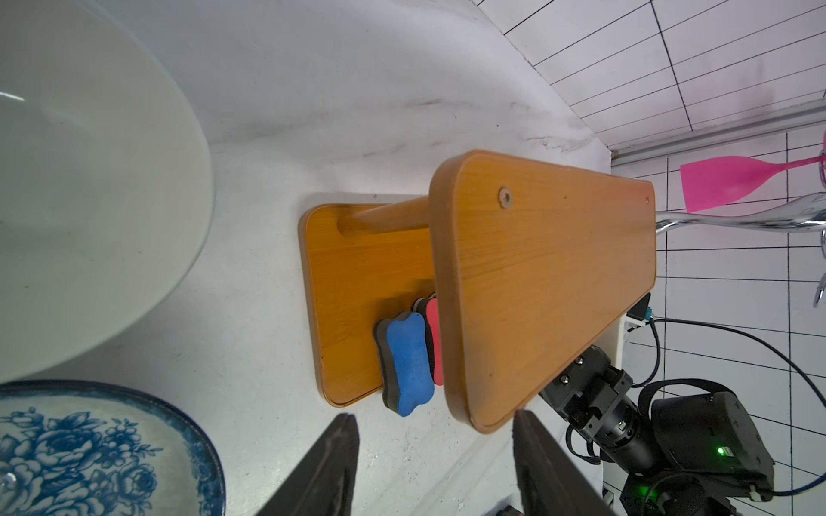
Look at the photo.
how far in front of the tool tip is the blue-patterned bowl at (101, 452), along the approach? 28 mm
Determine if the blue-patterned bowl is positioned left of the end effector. yes
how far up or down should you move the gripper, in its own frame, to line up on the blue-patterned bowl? down 61 mm
